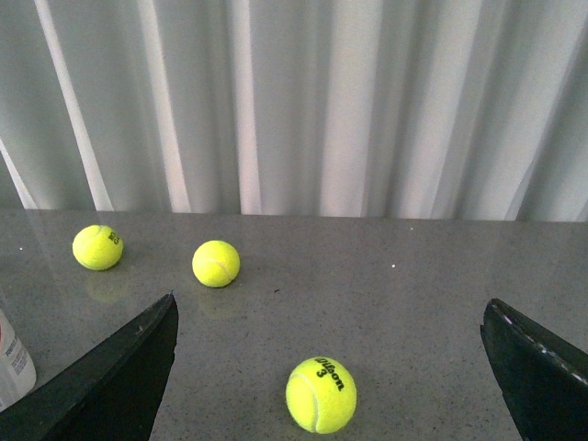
Query: Distance of the tennis ball located at (321, 394) from the lens?
Result: ~32.4 cm.
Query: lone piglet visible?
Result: No.
